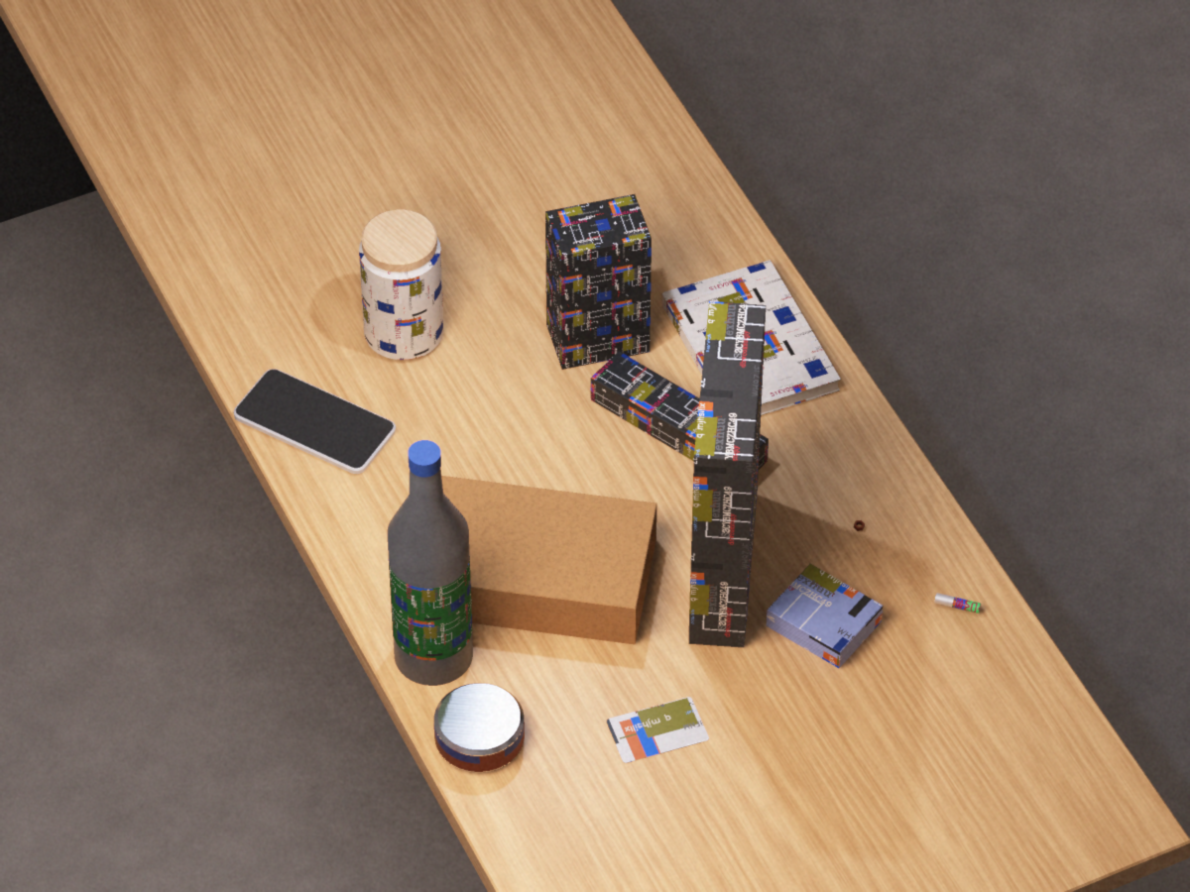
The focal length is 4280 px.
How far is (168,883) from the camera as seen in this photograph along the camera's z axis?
4.821m

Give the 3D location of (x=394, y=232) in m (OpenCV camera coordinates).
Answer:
(-0.200, -0.213, 4.265)

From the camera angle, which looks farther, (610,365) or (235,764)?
(235,764)

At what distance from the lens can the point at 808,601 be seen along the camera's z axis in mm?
4118

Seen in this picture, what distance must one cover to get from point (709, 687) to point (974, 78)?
1.763 meters

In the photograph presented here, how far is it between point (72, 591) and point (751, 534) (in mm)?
1283

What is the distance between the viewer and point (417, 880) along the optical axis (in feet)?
15.827

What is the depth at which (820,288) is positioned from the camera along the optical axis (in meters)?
5.406

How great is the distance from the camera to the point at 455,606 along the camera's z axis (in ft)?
13.140

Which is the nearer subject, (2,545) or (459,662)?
(459,662)

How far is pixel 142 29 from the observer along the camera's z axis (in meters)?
4.661

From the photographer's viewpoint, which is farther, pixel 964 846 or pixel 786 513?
pixel 786 513

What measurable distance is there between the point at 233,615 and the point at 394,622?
1.047 meters

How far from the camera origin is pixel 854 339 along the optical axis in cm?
535.1

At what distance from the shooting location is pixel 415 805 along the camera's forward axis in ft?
16.047

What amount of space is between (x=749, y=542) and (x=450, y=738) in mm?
334

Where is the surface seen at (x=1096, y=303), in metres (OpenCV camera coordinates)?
(0.631, -0.179, 5.390)
